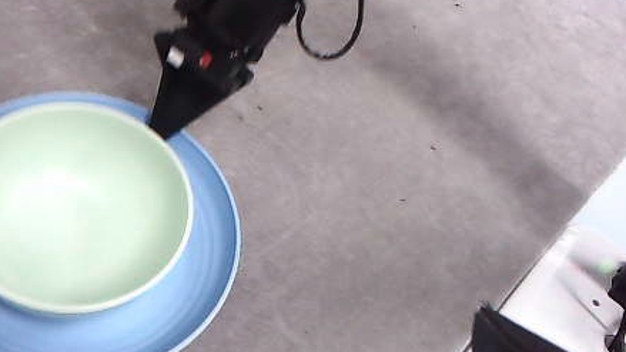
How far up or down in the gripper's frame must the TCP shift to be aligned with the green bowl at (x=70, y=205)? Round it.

It's 11 centimeters down.

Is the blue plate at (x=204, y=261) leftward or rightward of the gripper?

From what I can see, left.

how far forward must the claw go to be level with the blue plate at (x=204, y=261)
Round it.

29 centimeters forward.

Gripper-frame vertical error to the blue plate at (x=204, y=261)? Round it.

It's 14 centimeters down in the gripper's frame.

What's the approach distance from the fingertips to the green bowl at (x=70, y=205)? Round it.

Around 31 centimeters forward.

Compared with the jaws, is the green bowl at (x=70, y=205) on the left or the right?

My answer: left.

